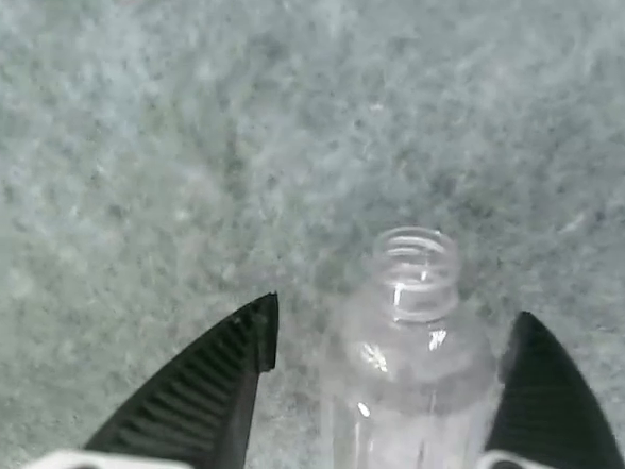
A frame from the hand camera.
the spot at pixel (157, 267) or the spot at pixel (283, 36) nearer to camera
spot at pixel (283, 36)
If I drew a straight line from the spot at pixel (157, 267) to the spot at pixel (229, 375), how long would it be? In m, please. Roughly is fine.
0.05
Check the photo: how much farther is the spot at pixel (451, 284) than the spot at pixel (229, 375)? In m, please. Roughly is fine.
0.02
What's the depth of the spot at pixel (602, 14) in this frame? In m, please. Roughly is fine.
0.09
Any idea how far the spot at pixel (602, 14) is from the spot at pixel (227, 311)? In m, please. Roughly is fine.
0.12
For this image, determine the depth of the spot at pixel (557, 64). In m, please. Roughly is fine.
0.10
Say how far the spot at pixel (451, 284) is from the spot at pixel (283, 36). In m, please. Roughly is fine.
0.07
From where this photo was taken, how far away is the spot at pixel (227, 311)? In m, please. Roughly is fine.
0.14
